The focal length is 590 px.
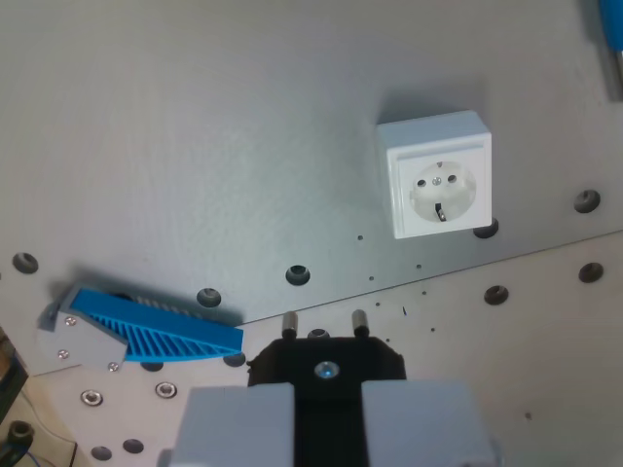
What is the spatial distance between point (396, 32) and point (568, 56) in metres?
0.11

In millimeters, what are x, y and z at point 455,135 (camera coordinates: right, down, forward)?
(82, -64, 352)

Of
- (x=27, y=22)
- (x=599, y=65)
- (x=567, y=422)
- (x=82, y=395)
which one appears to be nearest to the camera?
(x=27, y=22)

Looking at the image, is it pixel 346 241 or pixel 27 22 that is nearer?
pixel 27 22

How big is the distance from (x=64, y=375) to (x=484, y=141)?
1.201ft

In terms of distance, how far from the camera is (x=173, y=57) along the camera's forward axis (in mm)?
361

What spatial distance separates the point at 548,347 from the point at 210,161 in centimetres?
30.4

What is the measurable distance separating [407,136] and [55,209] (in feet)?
0.80

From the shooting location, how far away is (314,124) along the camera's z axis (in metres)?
0.38

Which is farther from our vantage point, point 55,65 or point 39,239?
point 39,239

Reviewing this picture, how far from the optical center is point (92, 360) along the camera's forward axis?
41.4cm

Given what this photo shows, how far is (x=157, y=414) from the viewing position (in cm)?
49.3

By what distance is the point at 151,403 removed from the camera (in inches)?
19.13

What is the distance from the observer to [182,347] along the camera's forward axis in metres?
0.42

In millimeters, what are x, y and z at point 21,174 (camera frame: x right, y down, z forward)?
(-199, -45, 393)

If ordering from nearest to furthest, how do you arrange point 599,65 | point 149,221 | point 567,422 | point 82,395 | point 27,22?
point 27,22
point 599,65
point 149,221
point 82,395
point 567,422

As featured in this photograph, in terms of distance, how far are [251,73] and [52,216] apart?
174mm

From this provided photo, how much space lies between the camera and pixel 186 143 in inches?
15.20

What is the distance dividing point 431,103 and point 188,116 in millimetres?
158

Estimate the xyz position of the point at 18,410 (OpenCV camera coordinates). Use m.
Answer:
(-0.819, 0.460, 1.598)

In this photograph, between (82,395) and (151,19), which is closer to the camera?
(151,19)

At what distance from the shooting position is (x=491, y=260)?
0.43m

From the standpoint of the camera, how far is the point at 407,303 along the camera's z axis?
45.0cm
